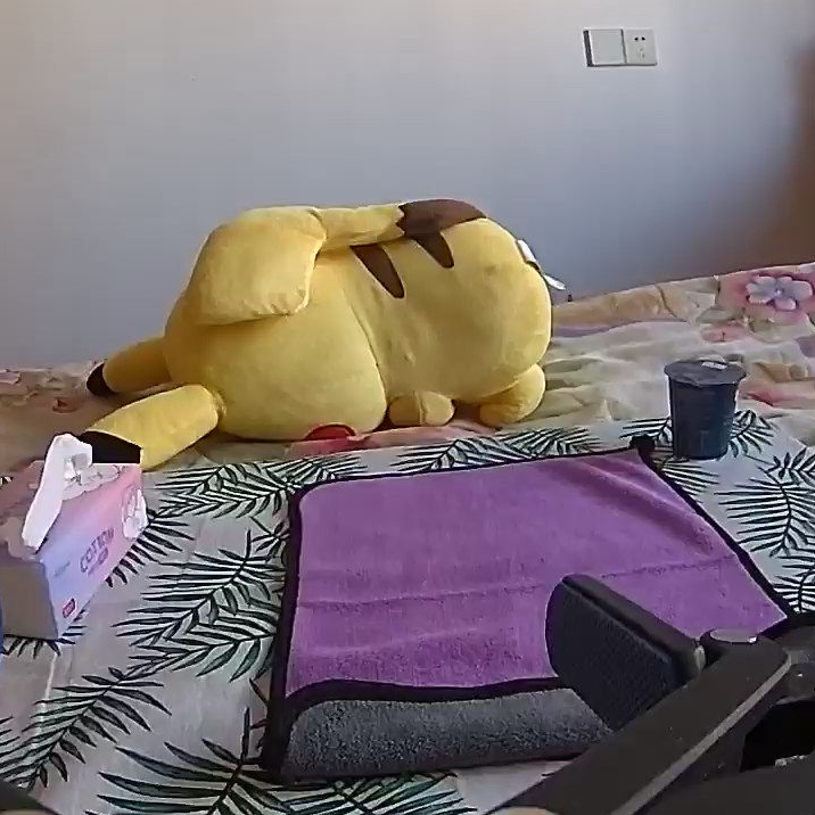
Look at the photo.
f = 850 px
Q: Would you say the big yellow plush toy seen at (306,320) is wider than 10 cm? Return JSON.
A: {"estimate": true}
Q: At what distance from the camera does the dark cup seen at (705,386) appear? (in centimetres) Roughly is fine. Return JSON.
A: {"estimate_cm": 58}
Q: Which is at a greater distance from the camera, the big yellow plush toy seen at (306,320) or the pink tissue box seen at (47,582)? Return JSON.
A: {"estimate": "big yellow plush toy"}
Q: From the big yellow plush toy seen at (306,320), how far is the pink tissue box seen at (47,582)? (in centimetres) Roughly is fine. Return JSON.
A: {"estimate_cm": 39}
